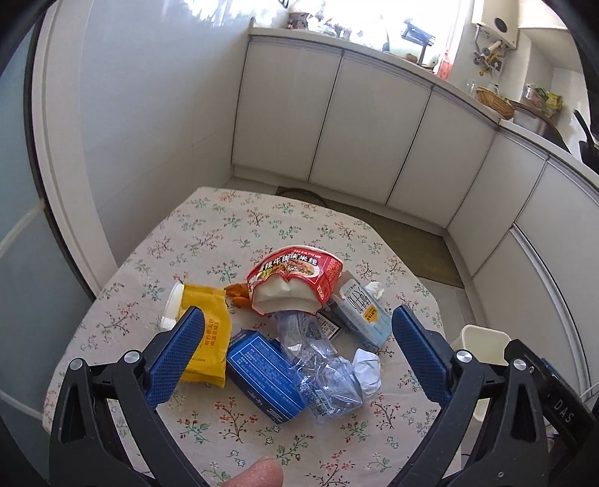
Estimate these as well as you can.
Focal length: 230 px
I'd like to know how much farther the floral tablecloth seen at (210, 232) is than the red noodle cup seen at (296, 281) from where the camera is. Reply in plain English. Estimated 6.7 in.
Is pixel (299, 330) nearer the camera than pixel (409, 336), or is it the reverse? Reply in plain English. Pixel (409, 336) is the nearer one.
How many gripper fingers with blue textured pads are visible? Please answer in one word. Two
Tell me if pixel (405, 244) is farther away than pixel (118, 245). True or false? True.
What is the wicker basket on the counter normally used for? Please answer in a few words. Holding or storing items
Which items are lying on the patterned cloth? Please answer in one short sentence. The cloth holds a red and white cup, a yellow package, a blue box, a grey-blue box, crumpled clear plastic and some white wadded material.
